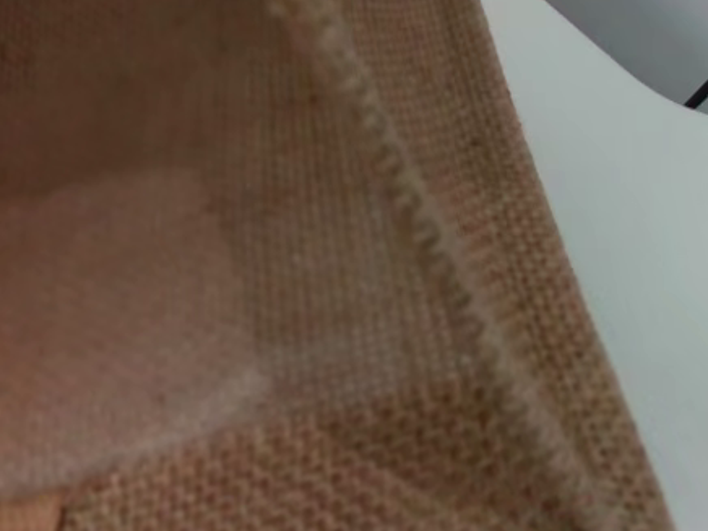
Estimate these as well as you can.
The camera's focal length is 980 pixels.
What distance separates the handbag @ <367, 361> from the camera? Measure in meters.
0.14 metres
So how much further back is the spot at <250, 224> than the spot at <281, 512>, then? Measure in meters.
0.04 metres
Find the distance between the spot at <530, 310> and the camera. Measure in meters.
0.14 metres
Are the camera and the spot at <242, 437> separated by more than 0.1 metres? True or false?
true
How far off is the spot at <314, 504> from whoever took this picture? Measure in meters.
0.13 metres
